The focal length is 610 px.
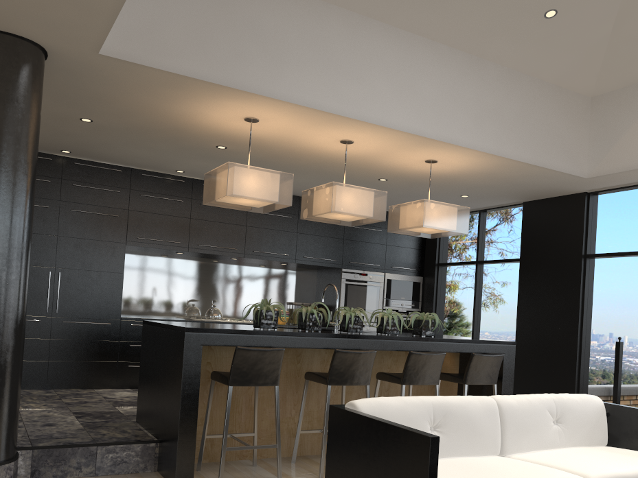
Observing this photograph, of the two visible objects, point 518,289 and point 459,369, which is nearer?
point 459,369

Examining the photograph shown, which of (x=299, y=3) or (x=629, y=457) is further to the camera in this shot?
(x=299, y=3)

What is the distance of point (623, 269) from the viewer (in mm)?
6298

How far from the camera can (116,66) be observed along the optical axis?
13.4ft

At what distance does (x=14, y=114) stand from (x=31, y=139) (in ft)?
0.54

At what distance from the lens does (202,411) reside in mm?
4598

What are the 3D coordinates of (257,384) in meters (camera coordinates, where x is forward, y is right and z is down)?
(4.16, -0.43, 1.01)

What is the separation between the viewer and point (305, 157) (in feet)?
19.9

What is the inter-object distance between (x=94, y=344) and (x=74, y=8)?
13.9 feet

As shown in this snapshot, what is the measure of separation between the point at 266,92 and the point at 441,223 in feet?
6.71

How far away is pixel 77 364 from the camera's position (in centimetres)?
653

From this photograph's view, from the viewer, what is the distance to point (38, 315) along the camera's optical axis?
21.0 feet

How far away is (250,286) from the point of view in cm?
834

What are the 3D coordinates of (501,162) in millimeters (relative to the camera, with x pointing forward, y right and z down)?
(5782, 1718, -710)

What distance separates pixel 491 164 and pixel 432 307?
10.8 feet

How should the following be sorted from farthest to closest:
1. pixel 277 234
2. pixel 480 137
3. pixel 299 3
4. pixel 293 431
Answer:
pixel 277 234
pixel 480 137
pixel 293 431
pixel 299 3

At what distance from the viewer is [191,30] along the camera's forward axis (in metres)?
4.21

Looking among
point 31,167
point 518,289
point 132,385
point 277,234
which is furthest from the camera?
point 277,234

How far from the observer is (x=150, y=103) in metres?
4.78

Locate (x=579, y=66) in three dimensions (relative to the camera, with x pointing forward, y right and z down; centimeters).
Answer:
(574, 240, -158)

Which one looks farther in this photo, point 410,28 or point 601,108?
point 601,108

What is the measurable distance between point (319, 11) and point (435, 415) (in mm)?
3124

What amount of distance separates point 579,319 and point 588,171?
1.62 metres
